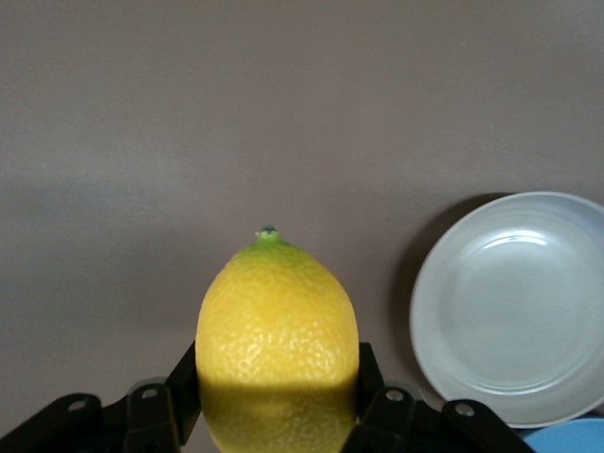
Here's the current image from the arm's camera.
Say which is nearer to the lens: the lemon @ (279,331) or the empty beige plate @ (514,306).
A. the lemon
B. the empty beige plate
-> A
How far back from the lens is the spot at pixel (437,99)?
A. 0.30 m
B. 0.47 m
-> A
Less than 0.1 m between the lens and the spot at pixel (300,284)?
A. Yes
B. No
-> B
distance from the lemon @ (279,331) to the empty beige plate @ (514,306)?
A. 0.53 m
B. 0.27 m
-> B
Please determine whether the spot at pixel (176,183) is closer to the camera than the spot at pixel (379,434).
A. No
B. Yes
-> A
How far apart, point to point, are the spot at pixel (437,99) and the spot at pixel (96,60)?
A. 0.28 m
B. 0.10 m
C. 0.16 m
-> A
